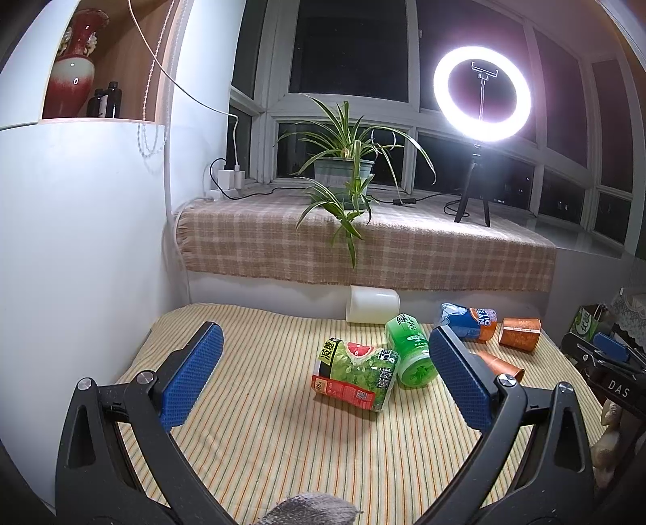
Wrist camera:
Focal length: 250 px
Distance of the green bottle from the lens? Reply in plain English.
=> Looks like 32.2 centimetres.
